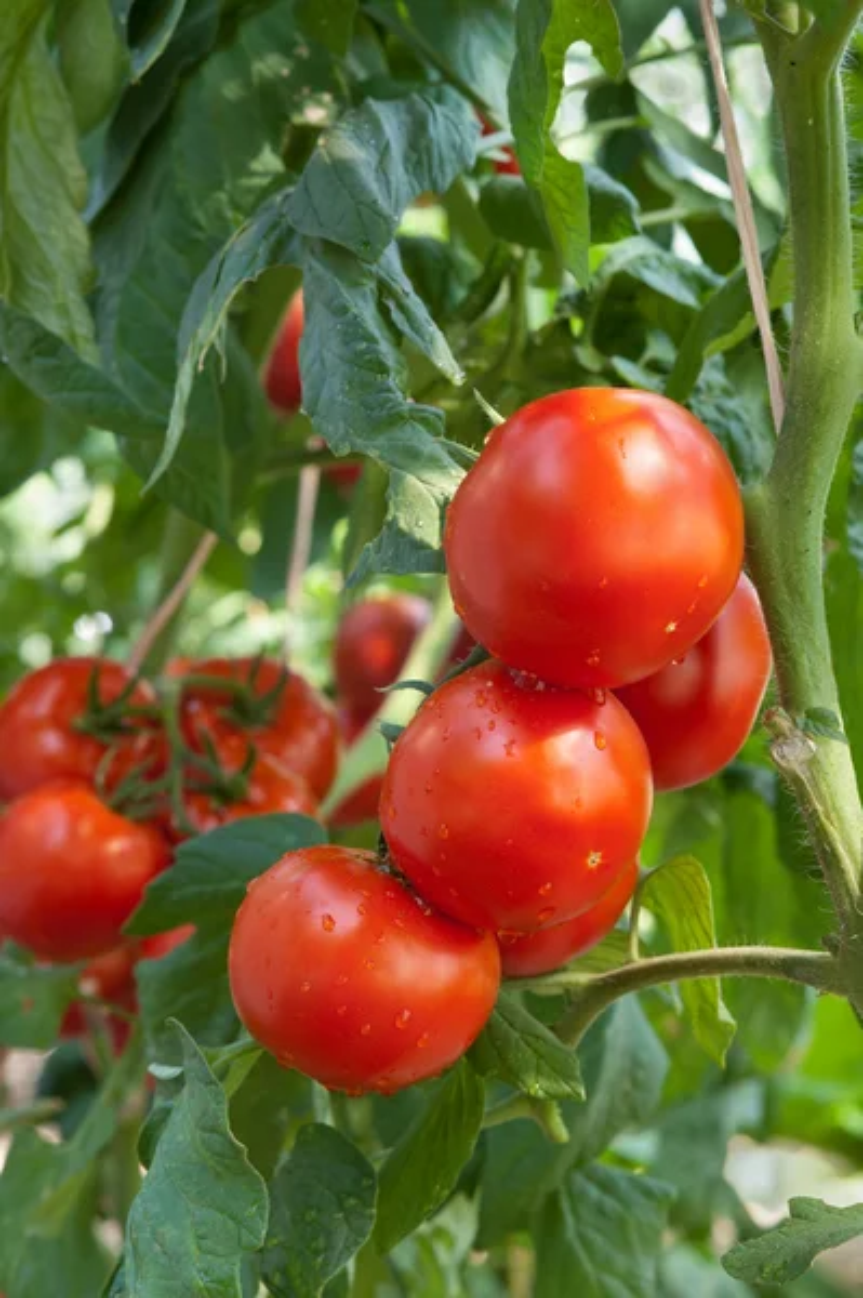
**Need to know how long the tomato cluster at (518, 740) is before moving on. Report lengths in centimetres. Return JSON.**
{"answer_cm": 18.0}

**Quick one: depth of the tomato cluster at (518, 740) (centimetres)? Return JSON.**
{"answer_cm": 56.0}

**Give the depth of the tomato leaf at (195, 1197) relative to the camera. Report lengths in centimetres. Return JSON.**
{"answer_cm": 56.4}

